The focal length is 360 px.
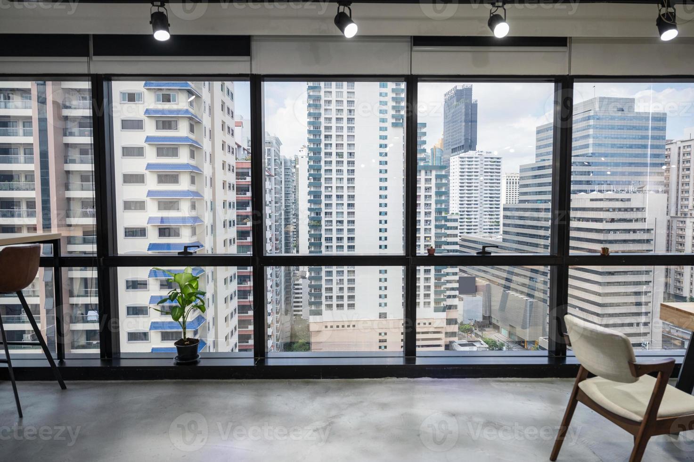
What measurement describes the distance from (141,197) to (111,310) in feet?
3.49

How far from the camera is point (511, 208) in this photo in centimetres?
327

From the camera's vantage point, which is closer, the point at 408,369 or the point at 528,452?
the point at 528,452

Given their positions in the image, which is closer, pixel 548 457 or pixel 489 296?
pixel 548 457

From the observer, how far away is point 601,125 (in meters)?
3.20

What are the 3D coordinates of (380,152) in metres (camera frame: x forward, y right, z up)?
(3.19, 0.30, 0.70)

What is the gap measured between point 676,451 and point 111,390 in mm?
3987

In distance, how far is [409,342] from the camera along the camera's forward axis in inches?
128

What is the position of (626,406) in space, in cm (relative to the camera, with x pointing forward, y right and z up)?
(180, 140, -88)

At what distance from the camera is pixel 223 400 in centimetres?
276

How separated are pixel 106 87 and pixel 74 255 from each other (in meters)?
1.51

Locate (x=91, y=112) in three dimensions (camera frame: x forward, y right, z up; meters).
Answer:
(3.15, -2.25, 1.04)

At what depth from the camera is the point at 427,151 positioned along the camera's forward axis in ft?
10.5

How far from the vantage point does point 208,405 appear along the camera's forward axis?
2701 mm

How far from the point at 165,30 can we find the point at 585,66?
3.47m

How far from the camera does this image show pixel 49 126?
3186 millimetres

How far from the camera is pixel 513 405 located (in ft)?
8.82

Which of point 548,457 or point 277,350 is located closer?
point 548,457

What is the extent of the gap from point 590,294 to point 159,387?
3.87m

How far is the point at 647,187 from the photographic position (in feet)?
10.7

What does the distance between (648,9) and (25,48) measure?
5.28 metres
